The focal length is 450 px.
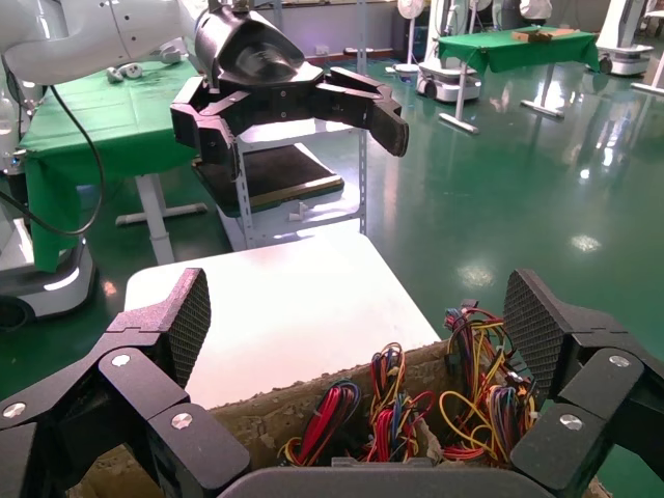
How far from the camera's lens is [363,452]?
0.389m

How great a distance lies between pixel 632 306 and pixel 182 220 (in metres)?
2.138

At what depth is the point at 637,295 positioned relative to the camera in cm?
182.4

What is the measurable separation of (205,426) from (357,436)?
1.190 ft

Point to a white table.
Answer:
(278, 301)

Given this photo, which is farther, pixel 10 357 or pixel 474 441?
pixel 10 357

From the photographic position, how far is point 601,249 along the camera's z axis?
2.086 metres

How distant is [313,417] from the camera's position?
404 mm

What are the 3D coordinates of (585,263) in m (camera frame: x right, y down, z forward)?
(1.123, 0.063, 2.008)

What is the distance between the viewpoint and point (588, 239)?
2.165m

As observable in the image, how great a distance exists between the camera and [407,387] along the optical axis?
1.419 feet

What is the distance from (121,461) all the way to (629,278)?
6.892ft

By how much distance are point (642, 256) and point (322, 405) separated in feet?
7.097

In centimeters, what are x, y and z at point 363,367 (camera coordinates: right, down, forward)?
(3.0, 11.4, 43.3)

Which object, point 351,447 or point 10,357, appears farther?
point 10,357

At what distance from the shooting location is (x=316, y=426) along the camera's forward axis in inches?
15.24

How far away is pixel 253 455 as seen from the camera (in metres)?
0.415
